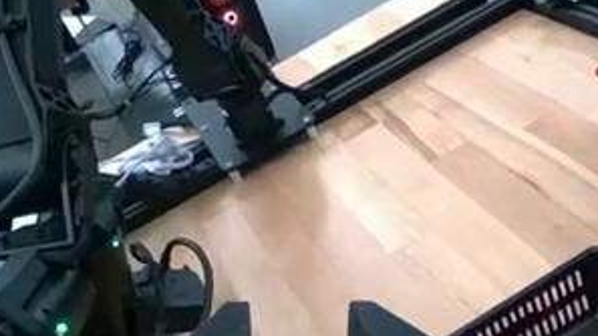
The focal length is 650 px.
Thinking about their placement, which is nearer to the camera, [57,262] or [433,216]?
[57,262]

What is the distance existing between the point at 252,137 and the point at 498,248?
1.095 ft

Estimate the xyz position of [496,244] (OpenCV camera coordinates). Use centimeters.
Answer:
(16.9, 6.7, 57.7)

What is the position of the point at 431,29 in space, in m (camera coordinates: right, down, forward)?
(0.167, -0.175, 0.866)

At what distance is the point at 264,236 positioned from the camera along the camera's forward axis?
2.269 ft

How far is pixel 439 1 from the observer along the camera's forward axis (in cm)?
93.0

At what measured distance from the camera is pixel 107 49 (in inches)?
114.44

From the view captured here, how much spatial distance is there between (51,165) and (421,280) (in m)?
0.326

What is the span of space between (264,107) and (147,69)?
6.679 ft

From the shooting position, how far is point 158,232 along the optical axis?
76.1 centimetres

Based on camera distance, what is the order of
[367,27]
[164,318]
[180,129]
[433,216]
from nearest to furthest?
[164,318]
[433,216]
[180,129]
[367,27]

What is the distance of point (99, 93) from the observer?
2634 mm

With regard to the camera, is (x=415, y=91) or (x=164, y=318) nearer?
(x=164, y=318)

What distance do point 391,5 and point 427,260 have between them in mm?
504

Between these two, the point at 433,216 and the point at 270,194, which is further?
the point at 270,194

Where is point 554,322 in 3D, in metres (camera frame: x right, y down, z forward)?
(0.185, 0.113, 0.484)

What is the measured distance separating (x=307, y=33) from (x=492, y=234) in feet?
8.246

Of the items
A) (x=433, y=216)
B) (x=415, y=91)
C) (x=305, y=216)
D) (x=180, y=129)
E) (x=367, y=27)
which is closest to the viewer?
(x=433, y=216)

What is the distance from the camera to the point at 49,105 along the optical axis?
1.370ft

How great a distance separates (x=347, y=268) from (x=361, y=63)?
0.337m

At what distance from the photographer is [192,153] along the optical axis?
2.633ft

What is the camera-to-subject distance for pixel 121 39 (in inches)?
113.57

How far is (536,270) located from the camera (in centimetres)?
54.1
